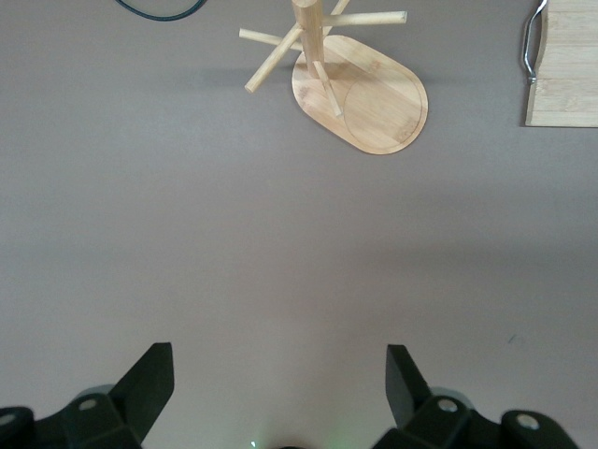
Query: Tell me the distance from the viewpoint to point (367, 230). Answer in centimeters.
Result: 60.5
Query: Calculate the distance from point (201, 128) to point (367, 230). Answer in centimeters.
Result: 32.0
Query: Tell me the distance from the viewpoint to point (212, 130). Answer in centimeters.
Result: 58.7
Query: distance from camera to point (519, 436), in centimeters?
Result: 9.0
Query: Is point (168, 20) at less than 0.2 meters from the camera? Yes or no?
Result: No
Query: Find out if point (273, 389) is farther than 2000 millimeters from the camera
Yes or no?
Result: No
